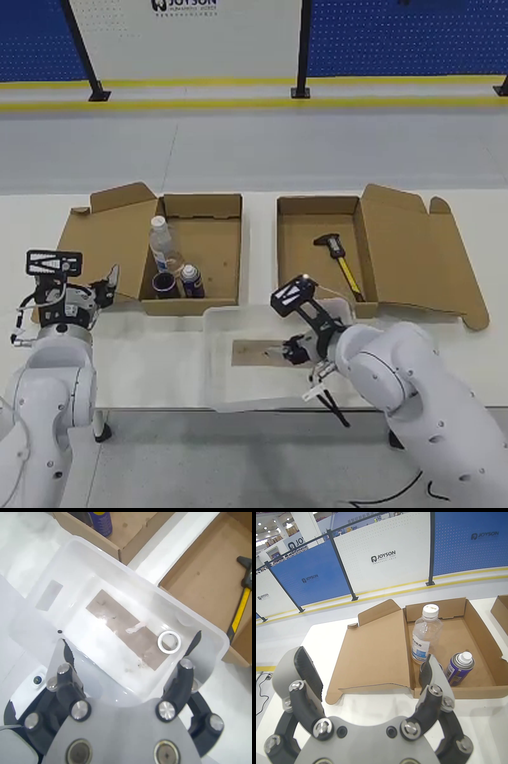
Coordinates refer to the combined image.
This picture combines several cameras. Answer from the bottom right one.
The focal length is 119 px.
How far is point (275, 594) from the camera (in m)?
2.700
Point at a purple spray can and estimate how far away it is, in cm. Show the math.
Pixel: (459, 667)
Edge pixels: (450, 660), (466, 674)
Size in the image = sqrt((466 - 450)**2 + (674 - 660)**2) = 21 px
True size ~ 4.5 cm
Depth = focal length * true size / size in the image = 119 * 4.5 / 21 = 25.5 cm
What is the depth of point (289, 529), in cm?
245.0
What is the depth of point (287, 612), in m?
3.053
